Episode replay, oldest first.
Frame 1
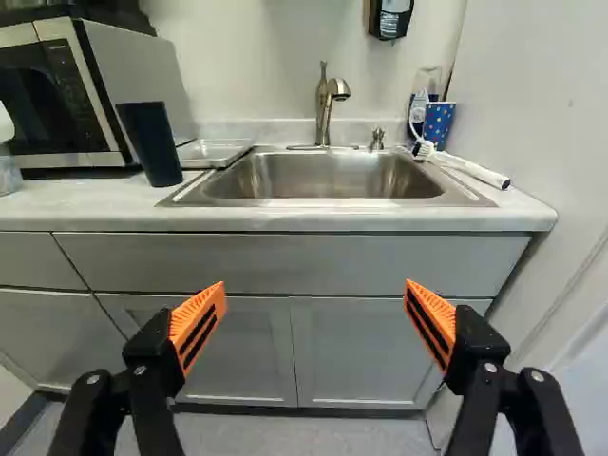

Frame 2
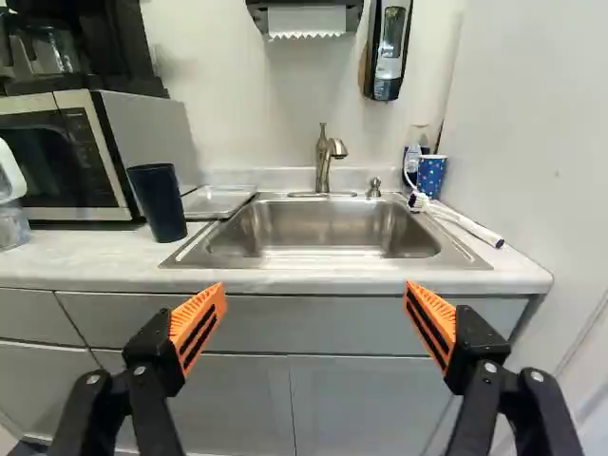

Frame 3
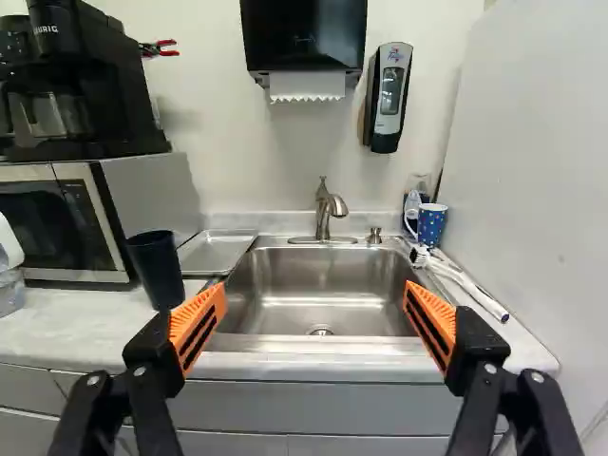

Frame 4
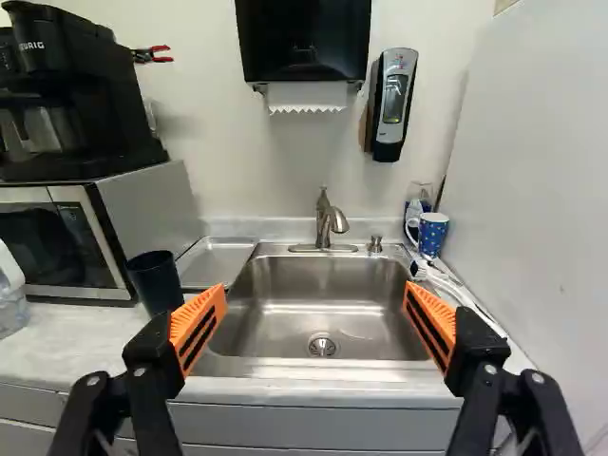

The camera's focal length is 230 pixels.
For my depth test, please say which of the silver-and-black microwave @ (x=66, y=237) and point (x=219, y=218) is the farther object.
Point (x=219, y=218)
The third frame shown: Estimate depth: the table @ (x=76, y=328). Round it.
Roughly 19 inches
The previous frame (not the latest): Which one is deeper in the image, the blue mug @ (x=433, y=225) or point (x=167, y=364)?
The blue mug @ (x=433, y=225)
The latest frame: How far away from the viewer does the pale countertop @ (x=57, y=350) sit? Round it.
Roughly 19 inches
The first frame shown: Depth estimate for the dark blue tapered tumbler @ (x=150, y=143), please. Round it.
Roughly 18 inches
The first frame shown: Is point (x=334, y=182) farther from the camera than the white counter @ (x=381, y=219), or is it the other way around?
Point (x=334, y=182)
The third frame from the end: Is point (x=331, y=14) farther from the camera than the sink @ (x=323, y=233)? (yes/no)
No
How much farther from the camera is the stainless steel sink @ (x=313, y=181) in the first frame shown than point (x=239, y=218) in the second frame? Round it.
6 inches
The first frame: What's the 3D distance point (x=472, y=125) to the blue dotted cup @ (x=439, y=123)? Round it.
Roughly 4 inches
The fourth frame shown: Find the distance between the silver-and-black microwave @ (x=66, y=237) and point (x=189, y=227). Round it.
Roughly 13 inches
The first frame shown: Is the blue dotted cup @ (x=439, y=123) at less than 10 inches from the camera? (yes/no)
No
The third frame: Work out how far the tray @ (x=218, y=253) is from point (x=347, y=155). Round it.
Roughly 23 inches
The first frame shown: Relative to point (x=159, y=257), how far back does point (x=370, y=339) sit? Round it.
Roughly 3 inches
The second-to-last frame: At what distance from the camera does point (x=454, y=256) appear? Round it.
Roughly 28 inches
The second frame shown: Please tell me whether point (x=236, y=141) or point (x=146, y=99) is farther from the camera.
Point (x=236, y=141)
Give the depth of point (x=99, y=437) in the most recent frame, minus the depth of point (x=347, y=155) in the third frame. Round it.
-30 inches
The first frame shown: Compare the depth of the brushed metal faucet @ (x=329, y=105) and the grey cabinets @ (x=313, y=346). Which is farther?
The brushed metal faucet
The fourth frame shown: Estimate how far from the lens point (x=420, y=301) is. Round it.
Roughly 6 inches
